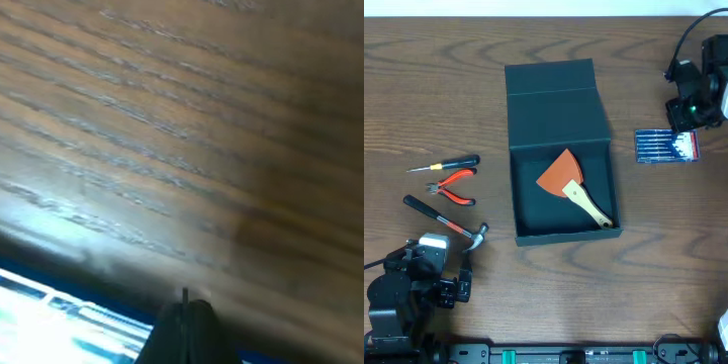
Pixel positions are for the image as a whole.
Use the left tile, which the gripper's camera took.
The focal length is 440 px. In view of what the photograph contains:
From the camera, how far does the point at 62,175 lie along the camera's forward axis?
0.404 feet

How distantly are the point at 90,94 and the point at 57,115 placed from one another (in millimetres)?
11

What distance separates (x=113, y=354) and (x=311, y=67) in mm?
98

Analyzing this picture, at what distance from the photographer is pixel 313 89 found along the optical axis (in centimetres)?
11.4

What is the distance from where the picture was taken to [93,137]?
121 millimetres

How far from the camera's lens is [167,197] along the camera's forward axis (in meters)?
0.12

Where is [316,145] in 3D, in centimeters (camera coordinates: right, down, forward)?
(3.6, -1.0, 11.6)

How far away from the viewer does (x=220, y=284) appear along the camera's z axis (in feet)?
0.41

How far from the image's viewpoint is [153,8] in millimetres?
114

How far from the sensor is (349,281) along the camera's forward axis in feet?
0.40

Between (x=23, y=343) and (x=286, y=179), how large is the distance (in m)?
0.09

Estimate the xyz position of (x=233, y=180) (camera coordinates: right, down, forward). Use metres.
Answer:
(0.014, 0.000, 0.119)

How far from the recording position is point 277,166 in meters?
0.12

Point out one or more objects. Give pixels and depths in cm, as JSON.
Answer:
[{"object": "blue case", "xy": [1, 340], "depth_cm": 13.1}]

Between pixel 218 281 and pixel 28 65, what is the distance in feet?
0.26
